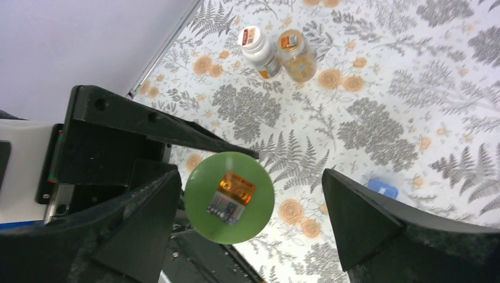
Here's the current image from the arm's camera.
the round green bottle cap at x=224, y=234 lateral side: Left.
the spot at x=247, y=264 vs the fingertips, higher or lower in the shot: Lower.
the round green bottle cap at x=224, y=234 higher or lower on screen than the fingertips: Lower.
